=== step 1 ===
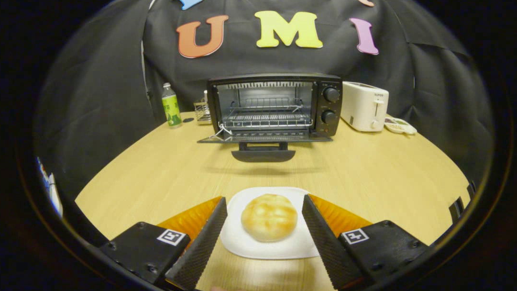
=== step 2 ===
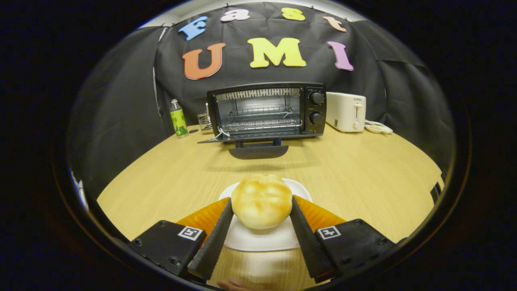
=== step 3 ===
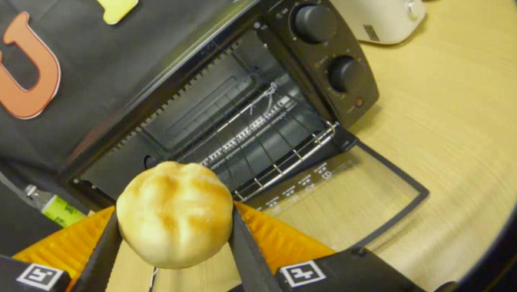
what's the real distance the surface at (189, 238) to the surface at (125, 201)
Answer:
4.4 centimeters
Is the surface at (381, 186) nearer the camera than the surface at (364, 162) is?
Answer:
yes
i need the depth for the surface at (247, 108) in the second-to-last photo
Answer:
52.5 centimeters
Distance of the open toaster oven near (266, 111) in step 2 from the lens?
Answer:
53.3 centimeters
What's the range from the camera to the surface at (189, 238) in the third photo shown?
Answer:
11.0 centimeters
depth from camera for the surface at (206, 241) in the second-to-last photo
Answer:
6.0 centimeters
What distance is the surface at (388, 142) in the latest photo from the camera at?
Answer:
25.1 centimeters
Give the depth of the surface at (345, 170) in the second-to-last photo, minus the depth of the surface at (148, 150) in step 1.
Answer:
-20.6 centimeters
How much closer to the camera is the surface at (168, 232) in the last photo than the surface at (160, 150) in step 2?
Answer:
34.0 centimeters
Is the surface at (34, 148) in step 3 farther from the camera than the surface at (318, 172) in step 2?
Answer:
yes
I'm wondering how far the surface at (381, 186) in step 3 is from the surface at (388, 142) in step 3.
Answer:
5.9 centimeters
